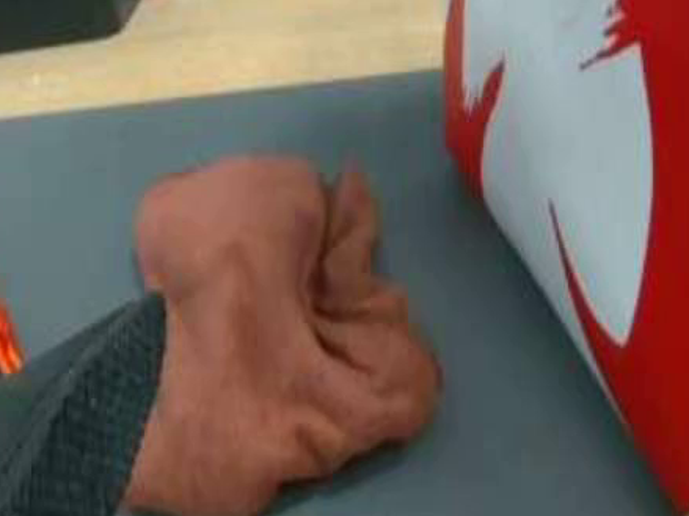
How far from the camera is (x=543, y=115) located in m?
0.283

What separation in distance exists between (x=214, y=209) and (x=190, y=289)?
0.054m

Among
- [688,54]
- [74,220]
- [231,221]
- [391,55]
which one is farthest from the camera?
[391,55]

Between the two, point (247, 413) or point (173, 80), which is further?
point (173, 80)

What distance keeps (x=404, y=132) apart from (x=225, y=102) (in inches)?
6.00

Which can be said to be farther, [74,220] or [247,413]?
[74,220]

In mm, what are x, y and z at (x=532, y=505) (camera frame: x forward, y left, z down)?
(260, -66, 65)

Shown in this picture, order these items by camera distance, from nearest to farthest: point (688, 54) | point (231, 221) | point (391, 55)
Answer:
point (688, 54), point (231, 221), point (391, 55)

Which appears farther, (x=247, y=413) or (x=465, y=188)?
(x=465, y=188)

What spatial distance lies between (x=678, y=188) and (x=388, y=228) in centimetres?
21.7

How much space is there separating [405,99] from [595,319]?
0.973 feet

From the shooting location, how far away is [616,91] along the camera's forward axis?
229 mm

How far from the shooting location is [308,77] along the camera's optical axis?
600mm

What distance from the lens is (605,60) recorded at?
23.3cm

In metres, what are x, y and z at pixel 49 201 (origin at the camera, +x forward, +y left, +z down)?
(0.486, 0.179, -0.025)

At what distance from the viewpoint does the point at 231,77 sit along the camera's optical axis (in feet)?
2.032

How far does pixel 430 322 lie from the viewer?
345mm

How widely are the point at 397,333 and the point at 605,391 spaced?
0.080 m

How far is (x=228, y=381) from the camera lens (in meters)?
0.283

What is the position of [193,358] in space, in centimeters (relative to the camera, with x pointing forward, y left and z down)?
(30.1, 5.7, 2.9)

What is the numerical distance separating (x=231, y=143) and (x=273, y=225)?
0.617 feet

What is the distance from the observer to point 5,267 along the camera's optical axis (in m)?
0.432

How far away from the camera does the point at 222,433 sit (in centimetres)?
27.1
